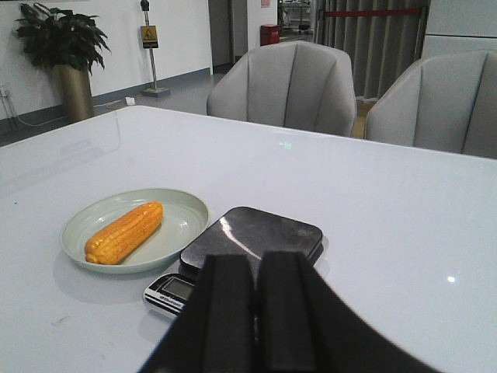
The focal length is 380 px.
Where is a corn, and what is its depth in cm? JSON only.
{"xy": [118, 238], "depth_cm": 47.4}
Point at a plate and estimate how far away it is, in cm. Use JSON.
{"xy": [185, 221], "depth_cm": 56.4}
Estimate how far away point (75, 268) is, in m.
0.486
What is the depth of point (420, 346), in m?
0.367
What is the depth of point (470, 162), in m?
0.748
